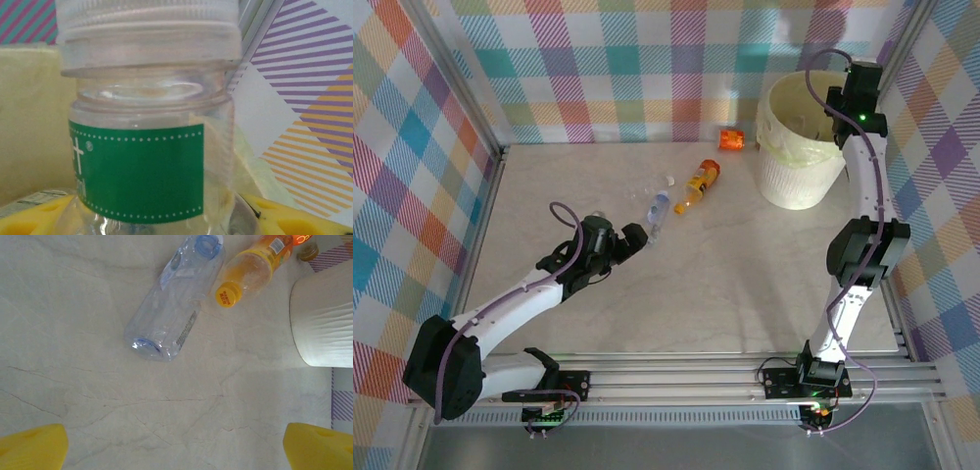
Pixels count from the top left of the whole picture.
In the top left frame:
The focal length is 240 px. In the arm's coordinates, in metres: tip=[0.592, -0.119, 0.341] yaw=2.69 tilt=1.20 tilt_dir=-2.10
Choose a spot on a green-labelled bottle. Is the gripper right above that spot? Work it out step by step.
Green-labelled bottle: pixel (142, 171)
Going straight down, the gripper lands at: (155, 208)
Gap right in the image ~ -0.010 m
Gap up in the image ~ -0.006 m, after correcting for the viewing angle (in raw pixels, the point is above the landing spot)
Image right, in the arm's axes = (cos(yaw), sin(yaw)) = (cos(2.69), sin(2.69)) = (-0.900, 0.436)
Image up, in the arm's axes = (-sin(yaw), cos(yaw)) = (-0.436, -0.900)
Move = gap right * image right + gap up * image up = -0.010 * (-0.900, 0.436) + (-0.006) * (-0.436, -0.900) = (0.012, 0.001) m
Target = tip + move = (0.592, -0.119) + (0.012, 0.001) = (0.604, -0.118) m
Distance to move = sqrt(0.012**2 + 0.001**2) = 0.012 m
Lined up (within 0.02 m)? 0.012 < 0.02, so yes
